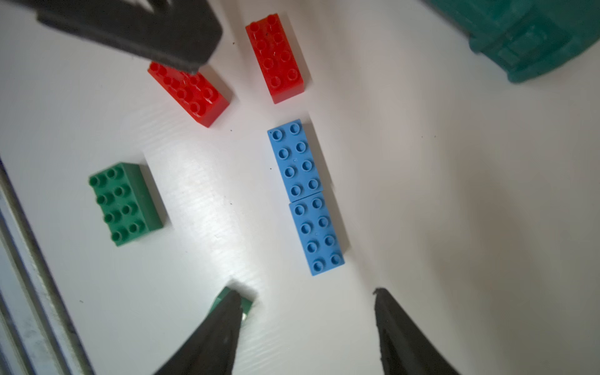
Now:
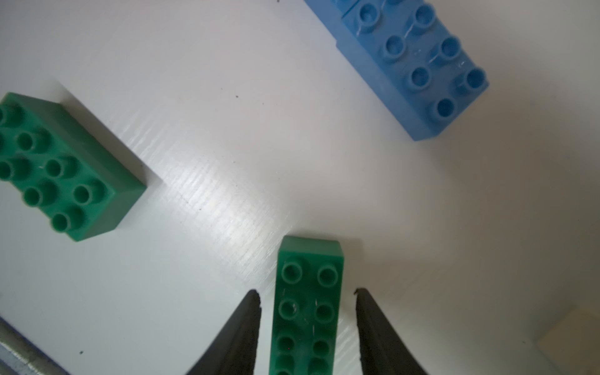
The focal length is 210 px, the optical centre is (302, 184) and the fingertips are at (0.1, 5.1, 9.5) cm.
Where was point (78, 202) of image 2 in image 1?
[129, 230]
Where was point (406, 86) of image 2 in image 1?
[305, 248]
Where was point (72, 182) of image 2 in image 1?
[130, 217]
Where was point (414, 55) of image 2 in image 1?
[315, 234]
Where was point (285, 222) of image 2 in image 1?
[238, 271]
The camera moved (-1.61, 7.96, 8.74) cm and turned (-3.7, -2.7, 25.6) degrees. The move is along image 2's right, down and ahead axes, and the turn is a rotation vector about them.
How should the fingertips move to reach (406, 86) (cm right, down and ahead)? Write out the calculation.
Same point in image 1: (305, 248)
Lens distortion: small, but non-square pixels can throw off triangulation
Depth ≈ 9.1 cm
Right of the camera ≈ 4.5 cm
Down from the camera ≈ -4.0 cm
Offset = (right, down, depth) - fingertips = (4.5, -4.0, 9.1) - (0.1, 5.1, 9.5) = (4.4, -9.1, -0.4) cm
Between the fingers? no
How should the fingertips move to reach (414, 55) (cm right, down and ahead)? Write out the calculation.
Same point in image 1: (315, 234)
Lens distortion: small, but non-square pixels can throw off triangulation
Depth ≈ 9.1 cm
Right of the camera ≈ 4.8 cm
Down from the camera ≈ -5.2 cm
Offset = (right, down, depth) - fingertips = (4.8, -5.2, 9.1) - (0.1, 5.1, 9.5) = (4.7, -10.3, -0.4) cm
Between the fingers? no
